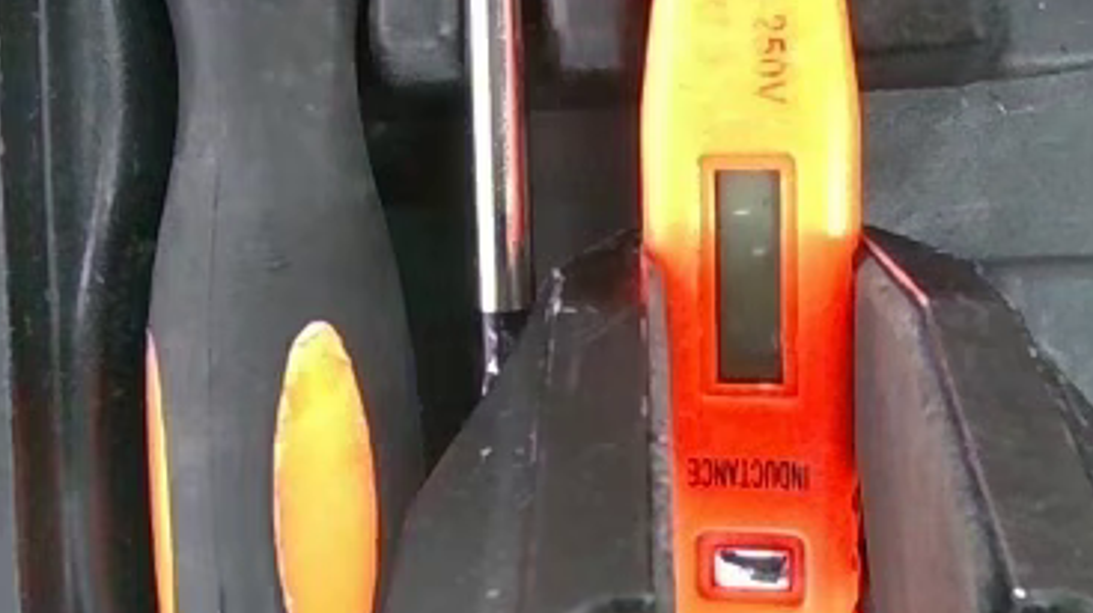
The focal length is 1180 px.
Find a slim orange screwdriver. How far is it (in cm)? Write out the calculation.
Pixel: (746, 236)
Edges: (644, 153), (859, 153)
Apparent size = 859 - 644 = 215 px
Physical size ~ 1.7 cm
Distance = focal length * physical size / apparent size = 1180 * 1.7 / 215 = 9.3 cm
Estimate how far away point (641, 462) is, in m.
0.07
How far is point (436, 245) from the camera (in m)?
0.11
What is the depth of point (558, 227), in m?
0.11
